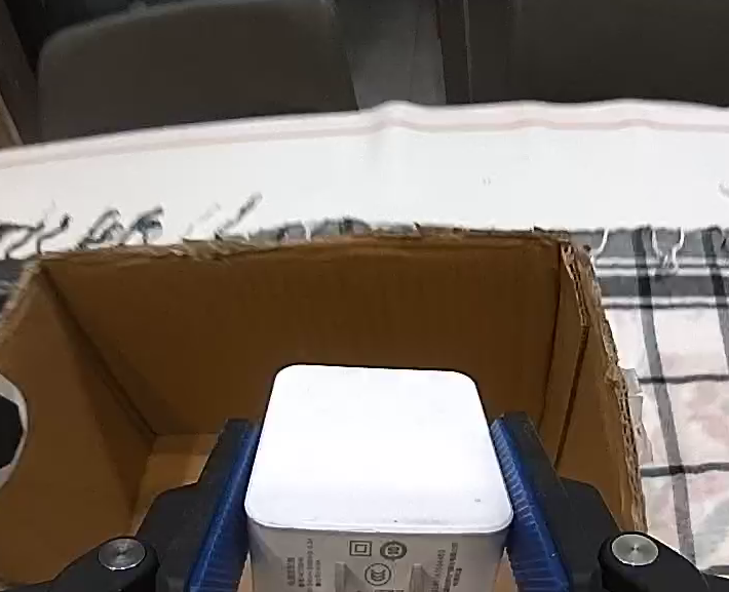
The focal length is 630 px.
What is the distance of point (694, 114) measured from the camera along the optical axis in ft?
1.710

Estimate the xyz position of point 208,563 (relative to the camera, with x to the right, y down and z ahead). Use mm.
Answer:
(-21, 37, 80)

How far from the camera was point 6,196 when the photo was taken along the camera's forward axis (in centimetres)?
59.6

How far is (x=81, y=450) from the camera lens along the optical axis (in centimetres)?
28.1

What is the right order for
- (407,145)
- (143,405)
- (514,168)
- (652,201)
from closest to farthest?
(143,405)
(652,201)
(514,168)
(407,145)

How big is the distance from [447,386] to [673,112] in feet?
1.701

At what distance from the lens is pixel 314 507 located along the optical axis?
0.321 ft

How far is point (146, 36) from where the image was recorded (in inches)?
23.89

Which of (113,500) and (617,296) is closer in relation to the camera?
(113,500)

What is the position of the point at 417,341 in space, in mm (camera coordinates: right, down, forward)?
(22, 19, 268)

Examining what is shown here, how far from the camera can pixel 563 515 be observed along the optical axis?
87 millimetres

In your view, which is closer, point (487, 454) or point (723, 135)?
point (487, 454)

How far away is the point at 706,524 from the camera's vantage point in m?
0.277

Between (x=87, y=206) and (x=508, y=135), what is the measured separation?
392mm

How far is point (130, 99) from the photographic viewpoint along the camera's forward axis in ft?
2.083

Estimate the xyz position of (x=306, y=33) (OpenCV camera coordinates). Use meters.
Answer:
(-0.057, -0.255, 0.576)

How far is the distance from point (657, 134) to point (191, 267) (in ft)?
1.453

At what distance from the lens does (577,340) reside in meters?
0.222

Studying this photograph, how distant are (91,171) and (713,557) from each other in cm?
61.8

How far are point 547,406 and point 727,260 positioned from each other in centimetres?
21.8

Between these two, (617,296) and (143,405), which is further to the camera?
(617,296)

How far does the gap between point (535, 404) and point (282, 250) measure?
144 millimetres

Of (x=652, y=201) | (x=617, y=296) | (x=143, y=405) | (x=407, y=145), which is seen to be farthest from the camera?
(x=407, y=145)
